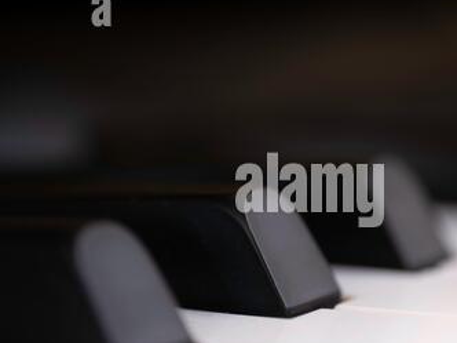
[request] So how far away from us is the piano key near x=344, y=227 in this picture?
(A) 0.214m
(B) 0.412m
[reply] A
